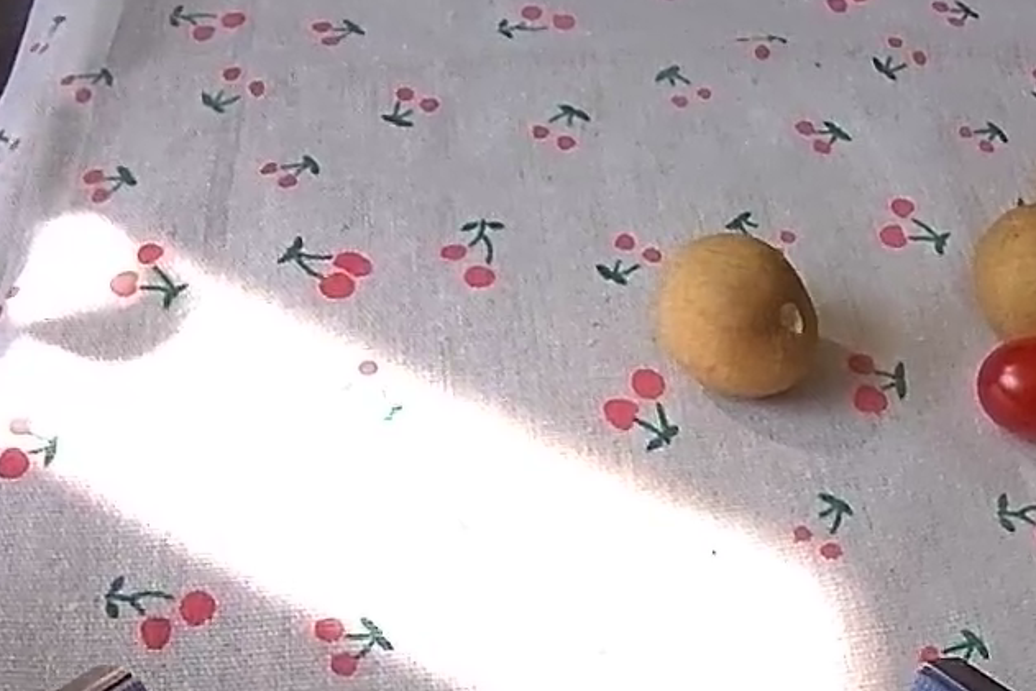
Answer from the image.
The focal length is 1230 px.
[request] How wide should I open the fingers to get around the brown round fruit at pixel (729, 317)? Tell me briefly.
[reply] About 1.1 in across.
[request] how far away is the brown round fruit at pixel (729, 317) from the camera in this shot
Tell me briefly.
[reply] Depth: 8.1 in.
